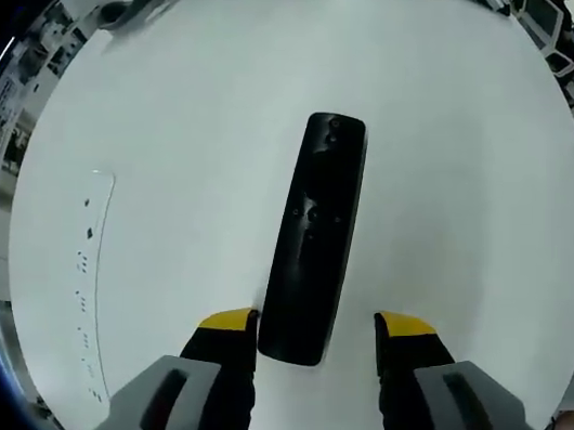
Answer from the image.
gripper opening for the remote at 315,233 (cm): 3.9
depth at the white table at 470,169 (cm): 14.3
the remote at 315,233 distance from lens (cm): 12.1
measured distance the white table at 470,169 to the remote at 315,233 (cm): 12.4
